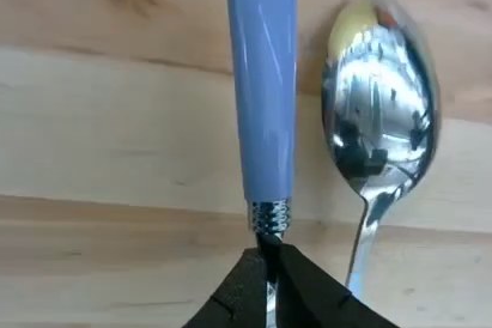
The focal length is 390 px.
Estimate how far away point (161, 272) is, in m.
0.14
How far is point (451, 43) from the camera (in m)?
0.13
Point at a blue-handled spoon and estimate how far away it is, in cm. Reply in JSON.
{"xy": [262, 84], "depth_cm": 8.4}
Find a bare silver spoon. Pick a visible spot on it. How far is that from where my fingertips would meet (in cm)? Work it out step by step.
Where the fingertips would meet: pixel (264, 263), depth ≈ 11.0 cm
Bare silver spoon: pixel (377, 96), depth ≈ 11.4 cm
Forward = object depth - fingertip depth = 11.4 - 11.0 = 0.4 cm
Right of the fingertips ≈ 3.4 cm
Down from the fingertips ≈ -4.8 cm
Total distance = √(forward² + right² + down²) = √(0.4² + 3.4² + (-4.8)²) = 5.9 cm
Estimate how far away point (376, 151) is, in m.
0.12
